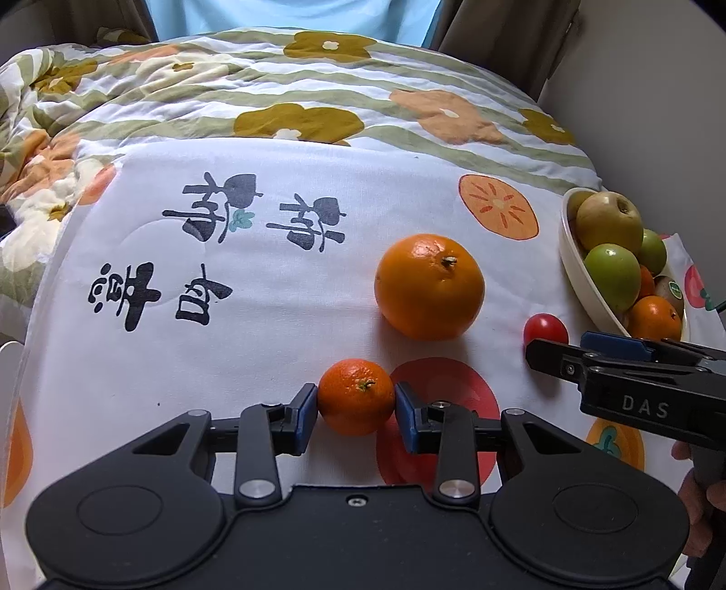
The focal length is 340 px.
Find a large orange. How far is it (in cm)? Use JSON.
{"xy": [429, 283], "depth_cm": 16.3}
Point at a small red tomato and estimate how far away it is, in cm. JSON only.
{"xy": [545, 326], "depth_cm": 19.3}
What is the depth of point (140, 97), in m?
0.578
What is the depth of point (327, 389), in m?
0.143
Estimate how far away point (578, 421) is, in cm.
19.1
